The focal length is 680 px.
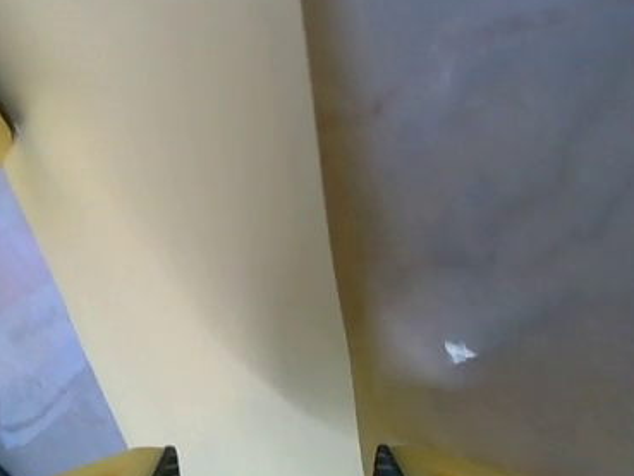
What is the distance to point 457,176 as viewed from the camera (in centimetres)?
6.8

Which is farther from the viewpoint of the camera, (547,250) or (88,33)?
(88,33)

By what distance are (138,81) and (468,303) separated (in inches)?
2.16

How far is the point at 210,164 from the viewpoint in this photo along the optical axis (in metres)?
0.09

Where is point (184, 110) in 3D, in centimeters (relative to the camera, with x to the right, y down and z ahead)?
(-1.8, -1.7, 9.1)

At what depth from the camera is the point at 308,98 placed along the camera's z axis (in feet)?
0.25

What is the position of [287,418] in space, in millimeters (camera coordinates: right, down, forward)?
(-5, 32, 119)

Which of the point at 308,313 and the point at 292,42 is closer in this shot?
the point at 292,42

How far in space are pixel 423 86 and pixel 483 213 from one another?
1.4cm

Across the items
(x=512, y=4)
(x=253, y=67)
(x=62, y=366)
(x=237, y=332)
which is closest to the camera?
(x=512, y=4)

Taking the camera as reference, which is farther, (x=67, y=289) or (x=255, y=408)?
(x=67, y=289)

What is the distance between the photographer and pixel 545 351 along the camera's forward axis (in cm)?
7.3

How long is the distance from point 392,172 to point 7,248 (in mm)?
137

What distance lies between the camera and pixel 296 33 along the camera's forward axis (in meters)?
0.07

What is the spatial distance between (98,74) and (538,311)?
0.07 meters

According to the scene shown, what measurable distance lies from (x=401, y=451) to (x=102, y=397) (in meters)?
0.13

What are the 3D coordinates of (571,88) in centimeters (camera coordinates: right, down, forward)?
(2.0, -1.2, 5.6)

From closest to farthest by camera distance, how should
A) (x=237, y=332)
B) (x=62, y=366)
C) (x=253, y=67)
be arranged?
1. (x=253, y=67)
2. (x=237, y=332)
3. (x=62, y=366)

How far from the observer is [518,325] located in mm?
73

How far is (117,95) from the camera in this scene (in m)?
0.10

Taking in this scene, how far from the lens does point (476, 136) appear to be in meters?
0.06

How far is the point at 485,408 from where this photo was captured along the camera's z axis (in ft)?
0.28

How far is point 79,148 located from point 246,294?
0.136ft
